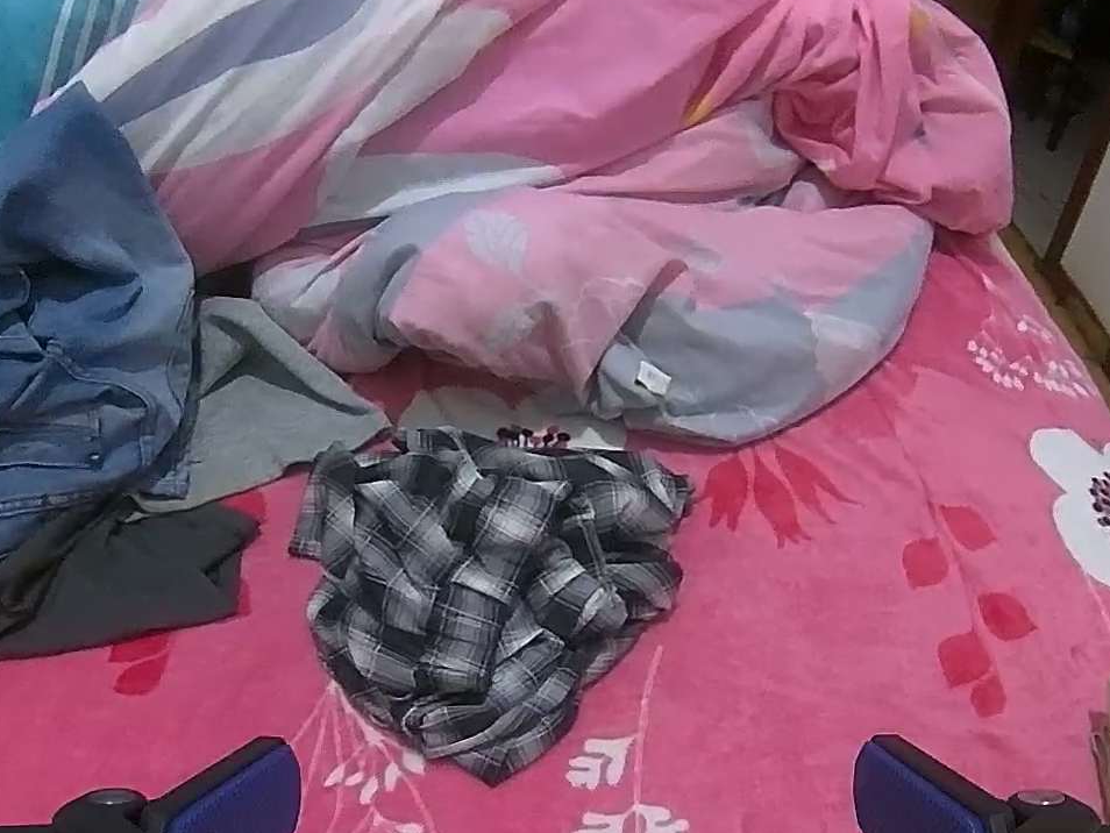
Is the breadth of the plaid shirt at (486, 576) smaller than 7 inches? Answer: Nope
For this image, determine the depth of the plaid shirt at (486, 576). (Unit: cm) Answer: Approx. 53.2 centimeters
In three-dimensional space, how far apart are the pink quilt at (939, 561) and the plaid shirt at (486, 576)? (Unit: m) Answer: Approx. 0.359 meters
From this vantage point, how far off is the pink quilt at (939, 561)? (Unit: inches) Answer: Approx. 25.3 inches
